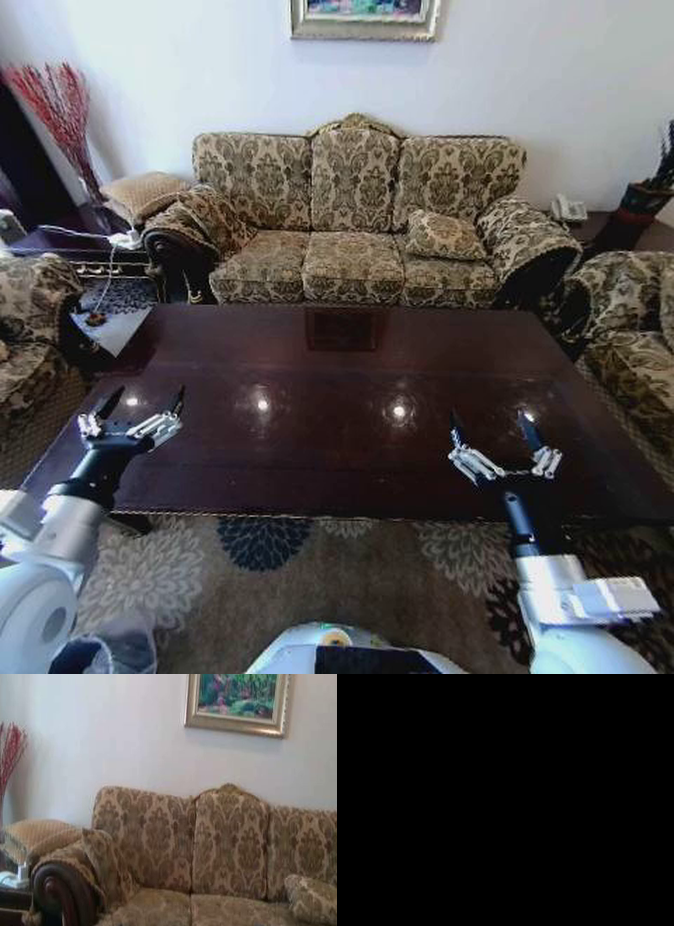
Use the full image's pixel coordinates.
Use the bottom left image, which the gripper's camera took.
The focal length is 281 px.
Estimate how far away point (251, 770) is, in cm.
223.2
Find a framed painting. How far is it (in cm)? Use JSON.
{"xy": [239, 679], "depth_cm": 216.3}
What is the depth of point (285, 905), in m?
1.87
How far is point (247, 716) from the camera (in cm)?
219.7
